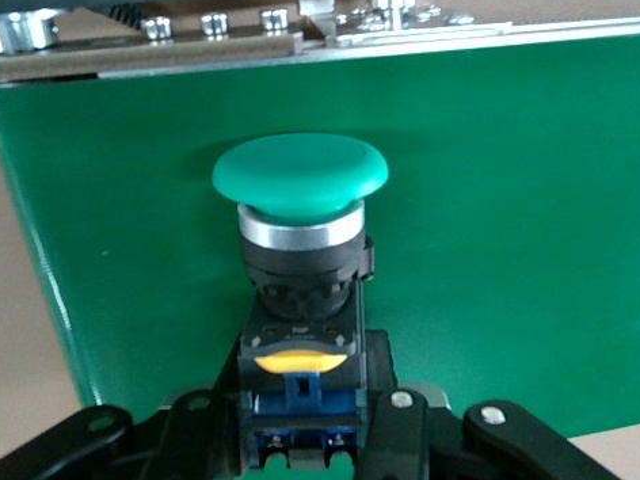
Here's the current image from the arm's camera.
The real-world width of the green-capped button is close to 3.9 cm.
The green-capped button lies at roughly 11.3 cm from the camera.
